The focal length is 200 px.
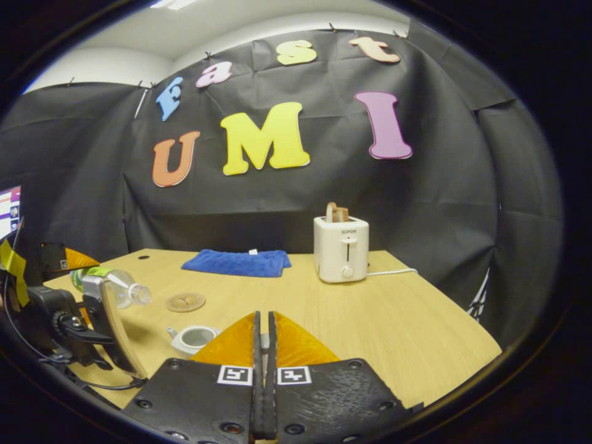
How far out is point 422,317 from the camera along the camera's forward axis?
0.277 m

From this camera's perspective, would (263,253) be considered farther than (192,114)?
No

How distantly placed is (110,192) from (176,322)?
1.273m

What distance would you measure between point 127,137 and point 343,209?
63.65 inches

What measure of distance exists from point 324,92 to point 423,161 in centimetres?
48.8

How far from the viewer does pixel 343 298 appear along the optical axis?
0.403 metres

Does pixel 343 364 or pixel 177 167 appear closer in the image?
pixel 343 364

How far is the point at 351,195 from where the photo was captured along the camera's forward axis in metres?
0.702

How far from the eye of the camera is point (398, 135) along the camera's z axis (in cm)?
59.3

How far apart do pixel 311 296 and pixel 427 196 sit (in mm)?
581

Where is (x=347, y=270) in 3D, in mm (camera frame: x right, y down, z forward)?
(128, 128, 468)

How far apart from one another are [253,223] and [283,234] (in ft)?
0.442

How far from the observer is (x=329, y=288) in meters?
0.460

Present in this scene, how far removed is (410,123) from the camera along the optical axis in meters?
0.588

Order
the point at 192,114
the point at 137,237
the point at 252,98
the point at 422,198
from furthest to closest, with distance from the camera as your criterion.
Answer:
the point at 137,237 → the point at 192,114 → the point at 252,98 → the point at 422,198

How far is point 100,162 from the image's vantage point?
2.702 feet

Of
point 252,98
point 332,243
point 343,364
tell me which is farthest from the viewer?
point 252,98

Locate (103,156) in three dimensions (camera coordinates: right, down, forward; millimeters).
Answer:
(-1273, -584, 837)

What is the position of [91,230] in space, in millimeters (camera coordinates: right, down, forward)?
(-1222, 15, 749)

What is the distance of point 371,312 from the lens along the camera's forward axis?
33.0 centimetres

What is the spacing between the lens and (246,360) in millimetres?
72

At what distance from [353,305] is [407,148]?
601 millimetres

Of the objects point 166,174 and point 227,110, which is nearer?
point 227,110
